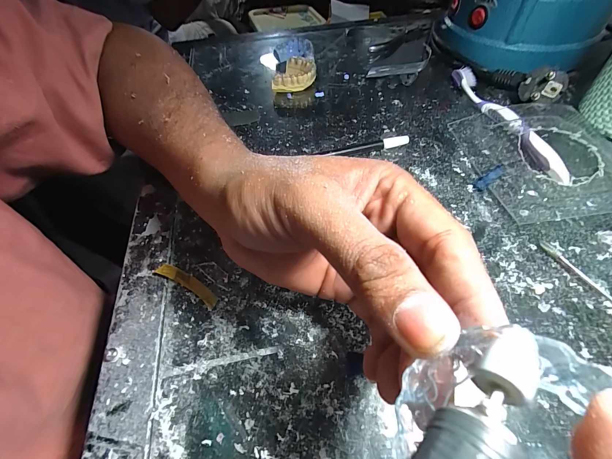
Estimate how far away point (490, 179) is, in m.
0.233
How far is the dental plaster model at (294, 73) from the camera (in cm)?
34.8
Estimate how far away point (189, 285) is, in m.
0.191
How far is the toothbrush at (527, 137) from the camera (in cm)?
27.8
